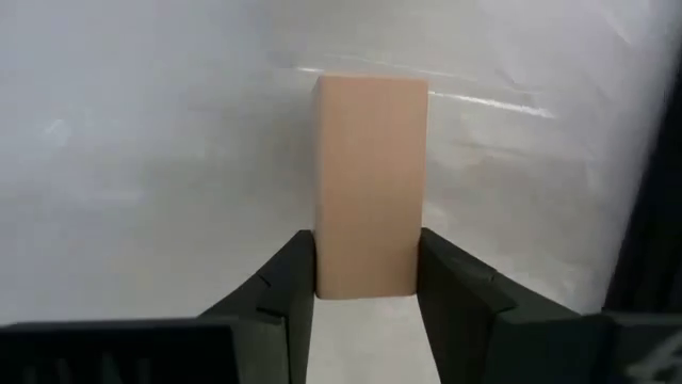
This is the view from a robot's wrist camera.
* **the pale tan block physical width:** 2.8 cm
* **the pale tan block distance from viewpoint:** 9.0 cm
